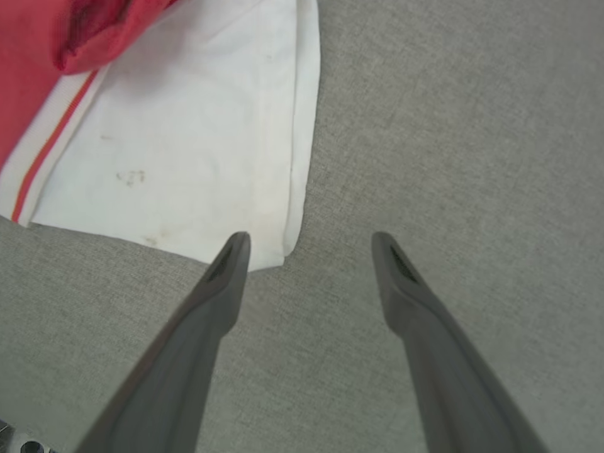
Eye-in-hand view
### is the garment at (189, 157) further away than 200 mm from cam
no

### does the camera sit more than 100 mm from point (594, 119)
yes

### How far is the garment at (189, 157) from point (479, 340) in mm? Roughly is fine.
177 mm

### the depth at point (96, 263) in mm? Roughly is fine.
152 mm

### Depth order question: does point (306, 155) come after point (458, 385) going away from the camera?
yes

